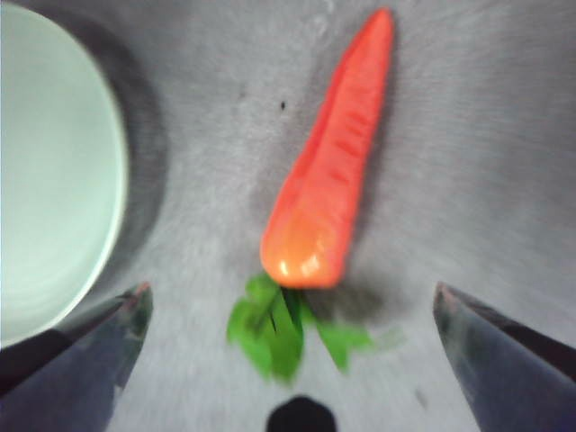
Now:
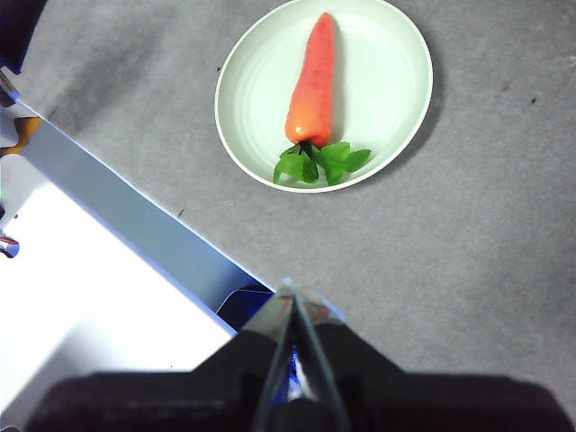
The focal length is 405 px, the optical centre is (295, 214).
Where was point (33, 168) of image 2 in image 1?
out of view
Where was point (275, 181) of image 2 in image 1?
out of view
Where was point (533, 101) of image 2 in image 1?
[282, 106]
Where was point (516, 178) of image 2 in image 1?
hidden
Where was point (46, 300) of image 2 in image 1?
out of view
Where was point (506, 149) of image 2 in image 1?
[265, 193]
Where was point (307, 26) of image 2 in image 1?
out of view
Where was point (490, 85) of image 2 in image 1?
[221, 96]
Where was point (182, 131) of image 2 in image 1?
out of view
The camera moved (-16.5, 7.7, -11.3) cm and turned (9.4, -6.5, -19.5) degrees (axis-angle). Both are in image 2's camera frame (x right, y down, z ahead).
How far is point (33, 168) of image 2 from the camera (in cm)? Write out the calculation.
Same point in image 1: out of view, so can't triangulate
Depth ≈ 46.8 cm
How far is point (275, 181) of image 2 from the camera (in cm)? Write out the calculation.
Same point in image 1: out of view, so can't triangulate
Depth ≈ 36.3 cm
